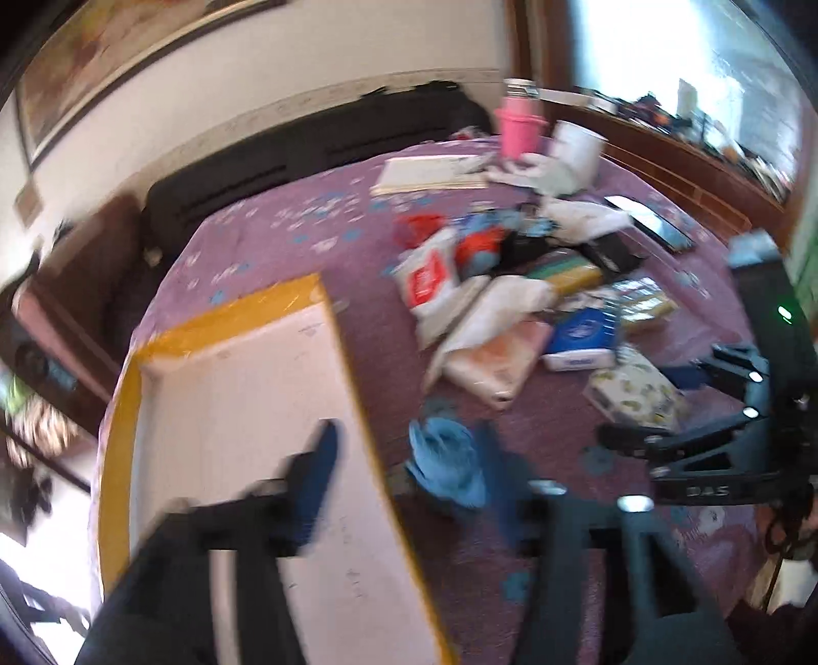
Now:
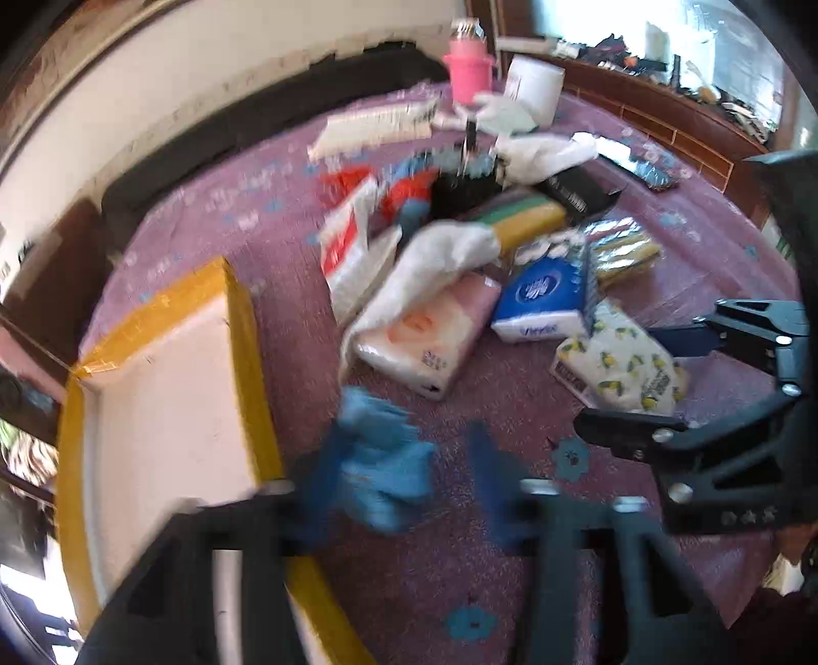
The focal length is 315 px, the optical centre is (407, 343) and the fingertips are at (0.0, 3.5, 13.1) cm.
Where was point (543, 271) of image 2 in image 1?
[584, 318]
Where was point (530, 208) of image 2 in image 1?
[574, 267]
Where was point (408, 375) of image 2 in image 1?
[484, 388]
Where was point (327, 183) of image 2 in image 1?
[402, 224]
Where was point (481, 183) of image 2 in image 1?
[535, 242]
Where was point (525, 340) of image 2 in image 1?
[569, 369]
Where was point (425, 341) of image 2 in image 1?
[498, 364]
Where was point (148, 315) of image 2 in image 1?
[227, 314]
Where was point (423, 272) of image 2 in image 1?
[502, 312]
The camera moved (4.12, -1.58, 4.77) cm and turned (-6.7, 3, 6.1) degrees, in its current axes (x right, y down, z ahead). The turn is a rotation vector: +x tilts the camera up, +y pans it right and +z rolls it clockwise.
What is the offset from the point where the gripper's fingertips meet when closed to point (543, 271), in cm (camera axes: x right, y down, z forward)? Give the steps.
Same point in image 1: (584, 318)
Lens distortion: too large to triangulate
Depth by eye ≈ 16.2 cm
Right of the camera ≈ 7.6 cm
Down from the camera ≈ -4.0 cm
Offset = (right, down, depth) − fingertips = (7.6, -4.0, 16.2) − (0.0, 3.5, 13.1) = (7.6, -7.5, 3.1) cm
Is that point where the fingertips would close? no
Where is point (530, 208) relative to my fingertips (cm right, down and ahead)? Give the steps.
Same point in image 1: (574, 267)
Lens distortion: too large to triangulate
Depth by eye ≈ 22.3 cm
Right of the camera ≈ 9.9 cm
Down from the camera ≈ -10.9 cm
Offset = (right, down, depth) − fingertips = (9.9, -10.9, 22.3) − (0.0, 3.5, 13.1) = (9.9, -14.4, 9.2) cm
Is that point where the fingertips would close? no
